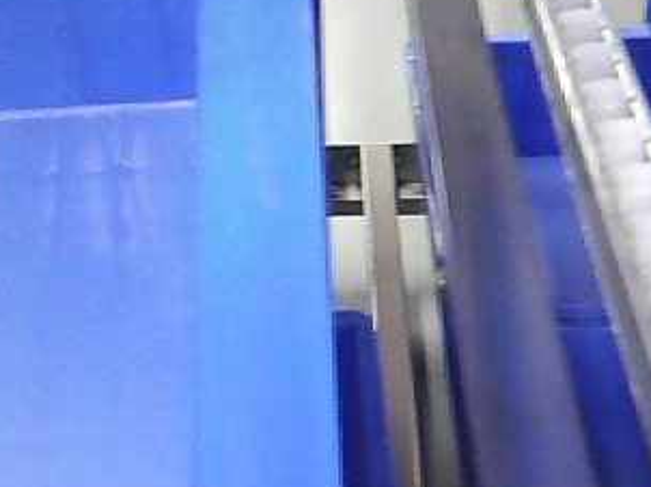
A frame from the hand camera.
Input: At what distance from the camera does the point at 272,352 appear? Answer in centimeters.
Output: Its depth is about 12.6 centimeters.
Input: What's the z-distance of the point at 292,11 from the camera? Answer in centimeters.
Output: 17.0 centimeters from the camera.
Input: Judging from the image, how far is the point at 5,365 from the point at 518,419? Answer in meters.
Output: 0.185 meters or so.
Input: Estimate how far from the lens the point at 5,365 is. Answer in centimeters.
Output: About 28.6 centimeters.
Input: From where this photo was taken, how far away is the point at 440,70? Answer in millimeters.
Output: Estimated at 568 millimeters.
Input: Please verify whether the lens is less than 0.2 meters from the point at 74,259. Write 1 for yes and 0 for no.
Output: 0
